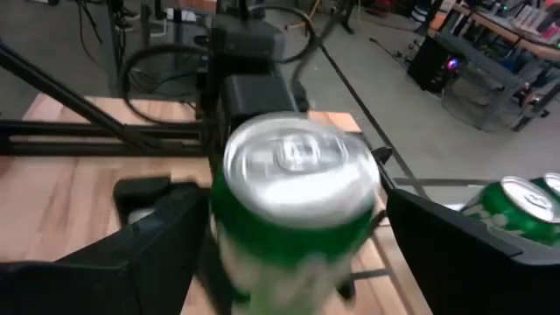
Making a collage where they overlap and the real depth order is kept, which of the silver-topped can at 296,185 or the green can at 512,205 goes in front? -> the silver-topped can
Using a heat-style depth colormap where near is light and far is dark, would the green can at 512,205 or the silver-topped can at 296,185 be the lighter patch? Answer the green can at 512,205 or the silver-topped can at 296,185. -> the silver-topped can
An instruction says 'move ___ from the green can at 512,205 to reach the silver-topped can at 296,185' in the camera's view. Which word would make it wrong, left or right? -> right
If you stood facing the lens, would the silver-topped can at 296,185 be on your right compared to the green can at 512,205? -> yes
